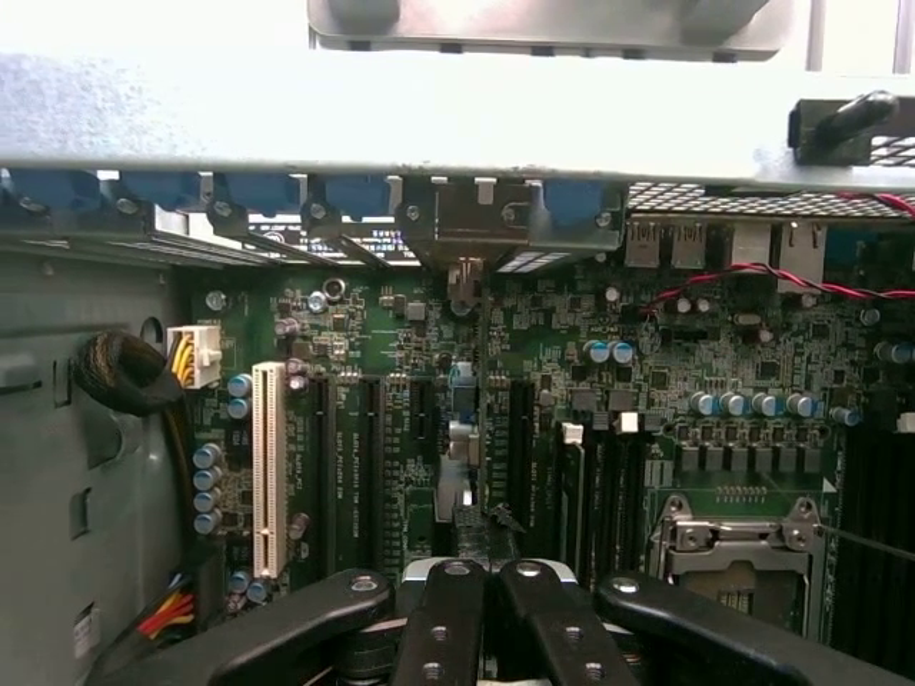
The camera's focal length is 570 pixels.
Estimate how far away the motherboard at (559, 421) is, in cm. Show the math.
Real size ≈ 27.4 cm
Edges: (193, 405), (845, 435)
Size in pixels = √((845 − 193)² + (435 − 405)²) = 653 px
Depth = focal length × real size / size in pixels = 570 × 27.4 / 653 = 23.9 cm
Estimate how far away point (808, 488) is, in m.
0.237
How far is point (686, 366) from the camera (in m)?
0.233
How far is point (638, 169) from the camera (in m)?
0.080
